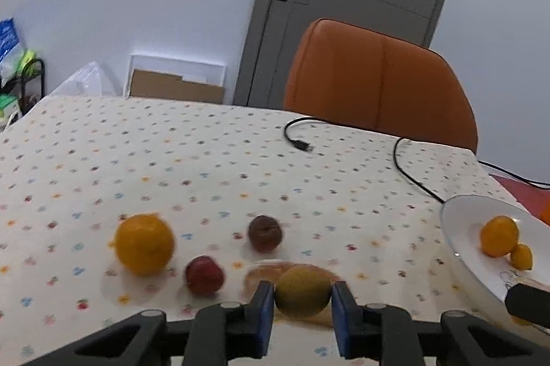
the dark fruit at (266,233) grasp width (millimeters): 24
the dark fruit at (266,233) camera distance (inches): 9.9
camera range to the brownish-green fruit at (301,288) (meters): 0.137
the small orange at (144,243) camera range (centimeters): 19.5
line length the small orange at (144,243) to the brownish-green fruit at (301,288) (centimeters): 10.9
